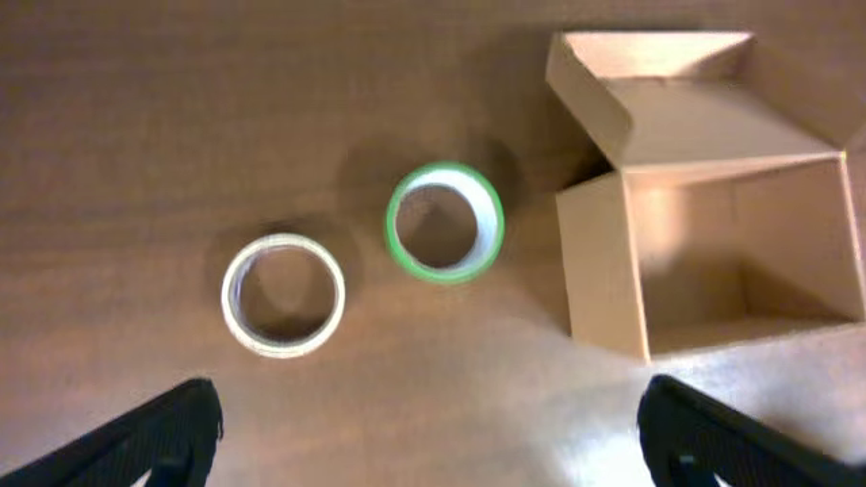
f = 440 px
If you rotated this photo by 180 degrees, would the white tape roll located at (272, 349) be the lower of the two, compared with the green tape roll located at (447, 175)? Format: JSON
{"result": "no"}

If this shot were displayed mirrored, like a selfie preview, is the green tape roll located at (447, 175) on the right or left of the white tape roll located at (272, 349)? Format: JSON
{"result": "left"}

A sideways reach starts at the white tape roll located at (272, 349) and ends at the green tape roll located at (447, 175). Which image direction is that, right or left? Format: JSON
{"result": "right"}

